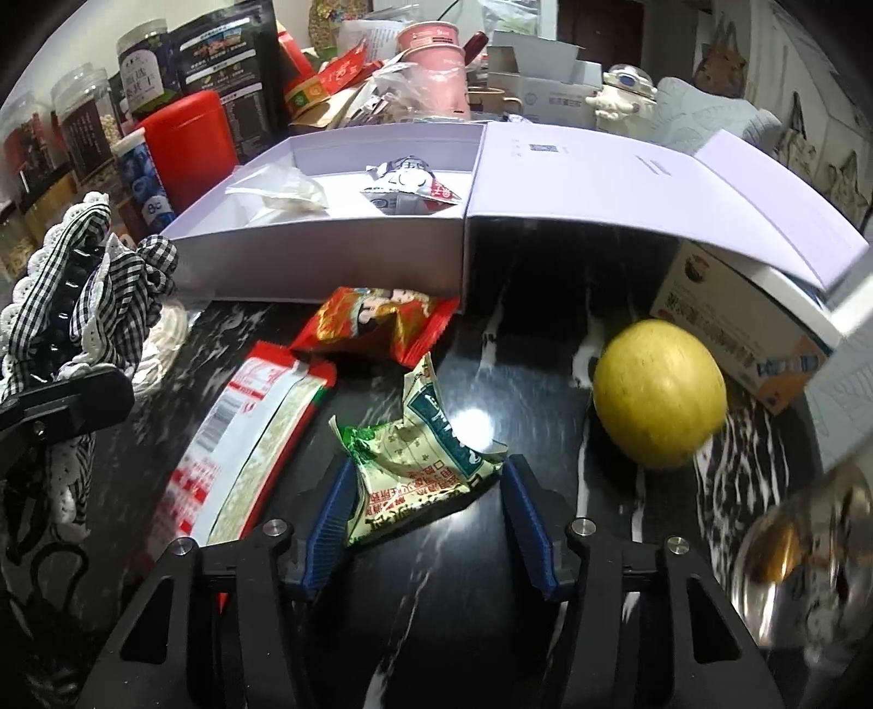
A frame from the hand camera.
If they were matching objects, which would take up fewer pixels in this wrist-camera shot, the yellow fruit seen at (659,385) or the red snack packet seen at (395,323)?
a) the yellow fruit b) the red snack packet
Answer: b)
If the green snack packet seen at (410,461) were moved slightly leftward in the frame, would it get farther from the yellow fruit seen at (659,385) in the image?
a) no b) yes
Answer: b)
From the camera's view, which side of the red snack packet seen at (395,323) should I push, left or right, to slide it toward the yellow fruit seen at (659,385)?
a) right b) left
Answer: b)
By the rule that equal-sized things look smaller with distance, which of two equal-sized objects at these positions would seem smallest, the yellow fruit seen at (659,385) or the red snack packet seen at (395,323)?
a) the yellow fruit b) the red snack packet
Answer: b)
